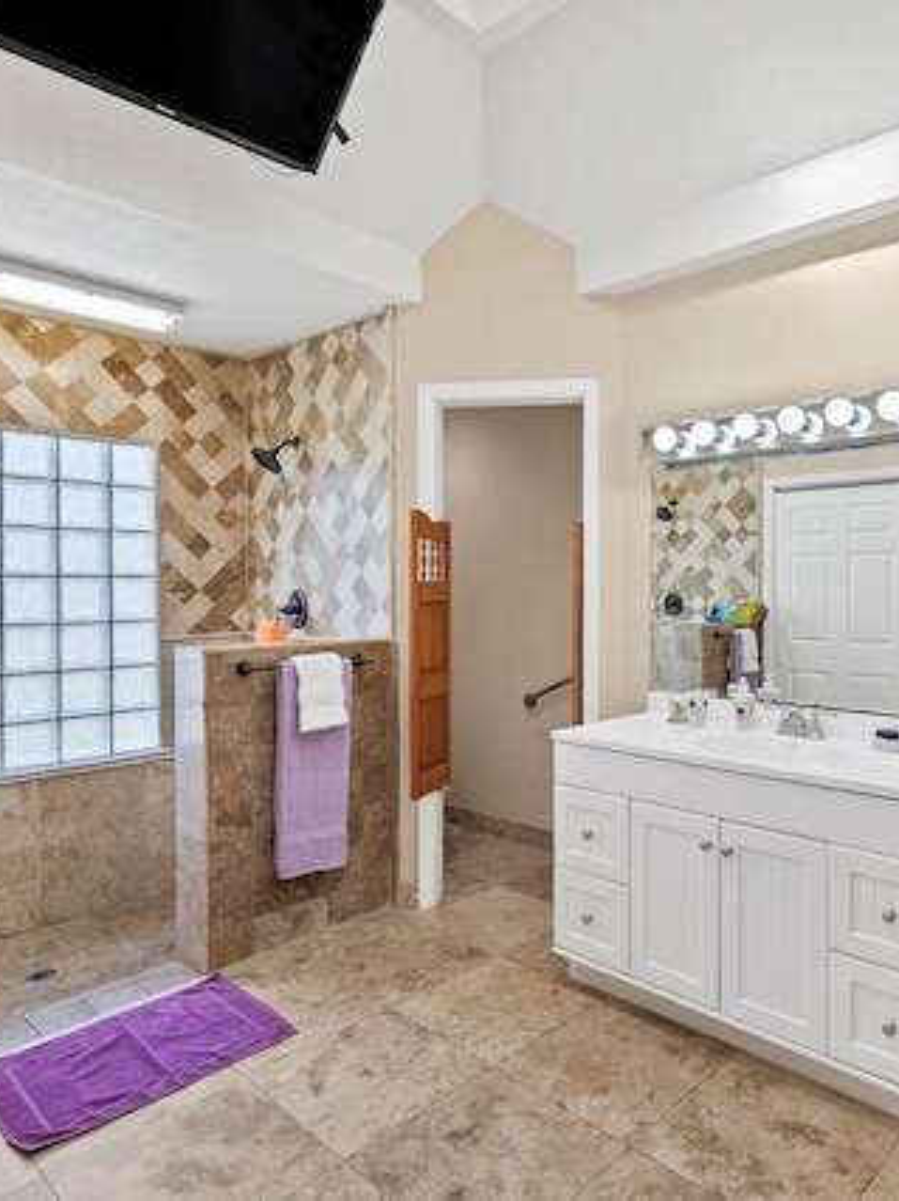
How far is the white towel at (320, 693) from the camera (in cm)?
320.1
